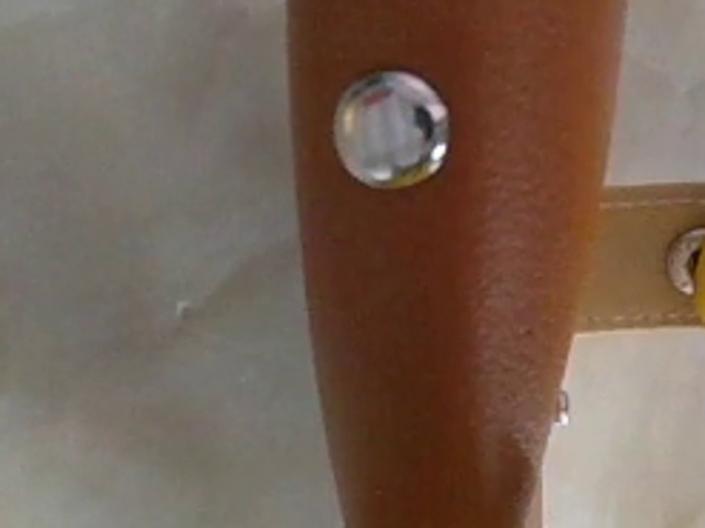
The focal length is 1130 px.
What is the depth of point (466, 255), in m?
0.065
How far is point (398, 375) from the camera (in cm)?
6.6
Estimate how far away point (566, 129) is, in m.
0.067
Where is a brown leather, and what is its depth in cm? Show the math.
Pixel: (626, 295)
Endpoints: (669, 184), (669, 326)
Apparent size = 326 - 184 = 142 px
Real size: about 2.1 cm
Depth = focal length * real size / apparent size = 1130 * 2.1 / 142 = 16.7 cm
